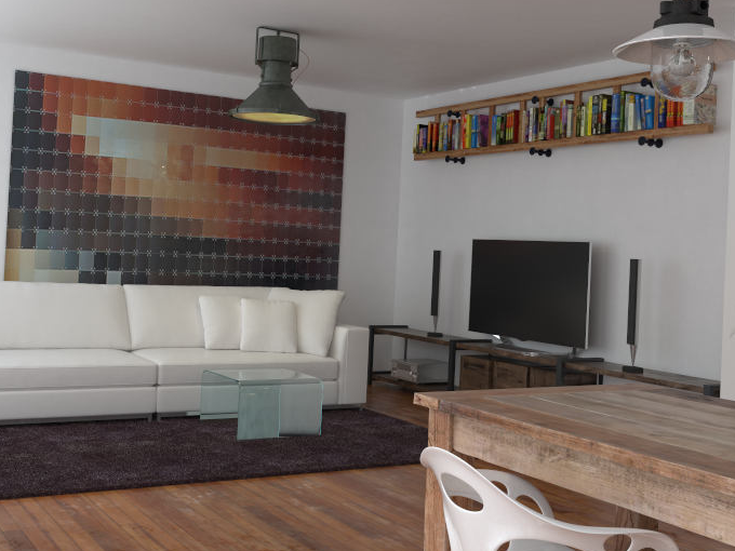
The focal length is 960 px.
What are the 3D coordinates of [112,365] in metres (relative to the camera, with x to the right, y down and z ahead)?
(-1.54, 0.55, 5.80)

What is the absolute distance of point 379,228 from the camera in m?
8.47

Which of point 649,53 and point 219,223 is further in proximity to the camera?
point 219,223

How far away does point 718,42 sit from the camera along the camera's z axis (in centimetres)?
271

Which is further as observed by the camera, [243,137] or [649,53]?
[243,137]

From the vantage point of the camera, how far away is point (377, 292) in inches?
334

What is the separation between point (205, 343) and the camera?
6563 millimetres

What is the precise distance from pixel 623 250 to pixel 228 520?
3439 millimetres

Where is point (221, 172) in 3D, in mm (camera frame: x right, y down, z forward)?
(-1176, -829, 7628)

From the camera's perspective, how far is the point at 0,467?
4.60 meters

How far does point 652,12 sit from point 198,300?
355cm

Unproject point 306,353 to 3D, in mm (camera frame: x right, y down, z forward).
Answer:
(-426, 543, 6683)

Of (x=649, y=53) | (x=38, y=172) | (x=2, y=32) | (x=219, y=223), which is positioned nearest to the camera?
(x=649, y=53)

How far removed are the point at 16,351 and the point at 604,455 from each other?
4567 mm

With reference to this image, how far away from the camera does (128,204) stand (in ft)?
23.7

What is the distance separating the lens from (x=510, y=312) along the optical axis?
6.97 metres

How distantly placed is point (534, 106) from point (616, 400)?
4477mm

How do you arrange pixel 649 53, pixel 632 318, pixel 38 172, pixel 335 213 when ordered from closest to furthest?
pixel 649 53, pixel 632 318, pixel 38 172, pixel 335 213

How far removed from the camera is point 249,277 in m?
7.81

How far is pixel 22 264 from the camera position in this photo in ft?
22.5

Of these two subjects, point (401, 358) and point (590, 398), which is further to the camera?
point (401, 358)

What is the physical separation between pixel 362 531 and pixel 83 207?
4031mm

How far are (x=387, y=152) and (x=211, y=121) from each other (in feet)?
5.57
